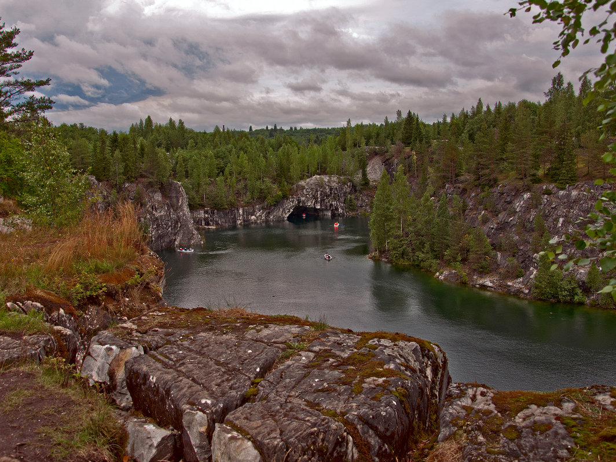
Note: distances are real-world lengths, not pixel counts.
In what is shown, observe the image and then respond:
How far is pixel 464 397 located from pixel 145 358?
485 centimetres

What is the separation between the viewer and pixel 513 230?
58.1 m

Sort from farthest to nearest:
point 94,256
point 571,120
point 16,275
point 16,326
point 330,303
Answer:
point 571,120, point 330,303, point 94,256, point 16,275, point 16,326

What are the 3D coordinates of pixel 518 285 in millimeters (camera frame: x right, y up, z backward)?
(26085, -6805, -47567)

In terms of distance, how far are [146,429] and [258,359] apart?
1.85 meters

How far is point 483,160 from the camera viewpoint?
72.5 m

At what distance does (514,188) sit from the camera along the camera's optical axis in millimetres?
63553

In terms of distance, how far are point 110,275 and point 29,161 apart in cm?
728

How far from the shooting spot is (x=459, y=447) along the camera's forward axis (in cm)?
448

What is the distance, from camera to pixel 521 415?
472 centimetres

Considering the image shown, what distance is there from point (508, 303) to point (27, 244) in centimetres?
4618

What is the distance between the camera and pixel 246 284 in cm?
4609

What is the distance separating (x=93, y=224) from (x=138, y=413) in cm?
670

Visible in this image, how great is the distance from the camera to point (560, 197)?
54983 millimetres

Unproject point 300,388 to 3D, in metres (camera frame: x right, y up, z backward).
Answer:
(-0.11, -2.22, -5.30)

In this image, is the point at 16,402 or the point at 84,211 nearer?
the point at 16,402

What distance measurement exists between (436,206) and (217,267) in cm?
4212

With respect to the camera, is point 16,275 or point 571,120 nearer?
point 16,275

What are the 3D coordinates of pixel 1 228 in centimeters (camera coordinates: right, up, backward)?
(-1044, 9, -1248)

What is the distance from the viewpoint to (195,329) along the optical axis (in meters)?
7.18

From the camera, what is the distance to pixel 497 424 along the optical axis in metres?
4.66

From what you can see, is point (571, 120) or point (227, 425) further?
point (571, 120)

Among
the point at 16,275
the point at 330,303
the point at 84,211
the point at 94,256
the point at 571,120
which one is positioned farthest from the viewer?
the point at 571,120
